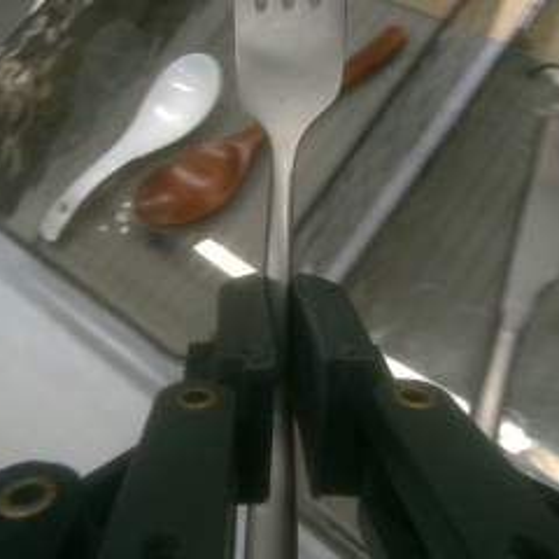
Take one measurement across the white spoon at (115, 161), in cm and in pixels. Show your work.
Real size ≈ 13.6 cm
Endpoints: (42, 235), (215, 62)
Size in pixels = √((215 - 42)² + (235 - 62)²) = 245 px
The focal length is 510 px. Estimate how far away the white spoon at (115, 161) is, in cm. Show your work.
Distance = focal length · real size / size in pixels = 510 · 13.6 / 245 = 28.3 cm
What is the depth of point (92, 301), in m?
0.270
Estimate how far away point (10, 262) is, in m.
0.290
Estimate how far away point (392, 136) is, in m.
0.273
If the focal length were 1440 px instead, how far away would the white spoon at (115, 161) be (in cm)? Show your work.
Distance = focal length · real size / size in pixels = 1440 · 13.6 / 245 = 79.9 cm
